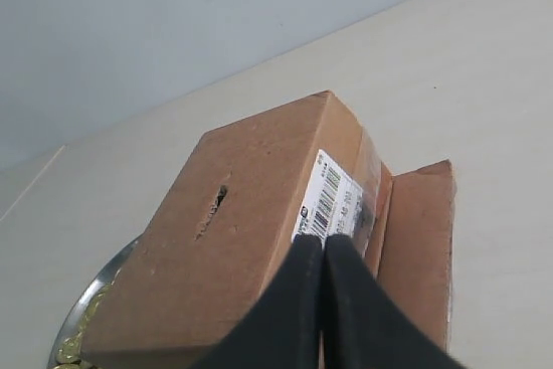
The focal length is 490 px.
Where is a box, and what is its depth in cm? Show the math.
Position in the image: (257, 175)
Opposite edges: (99, 306), (374, 151)
Apparent size = √((374 − 99)² + (306 − 151)²) = 316 px
Actual size ≈ 20.8 cm
Distance from the camera = focal length × actual size ÷ apparent size = 490 × 20.8 ÷ 316 = 32.3 cm
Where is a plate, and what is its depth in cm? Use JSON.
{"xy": [67, 329], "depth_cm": 48.5}
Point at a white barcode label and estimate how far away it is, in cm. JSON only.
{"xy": [329, 210], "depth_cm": 30.4}
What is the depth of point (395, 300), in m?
0.316
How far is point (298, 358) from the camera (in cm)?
6.8
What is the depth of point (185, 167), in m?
0.396
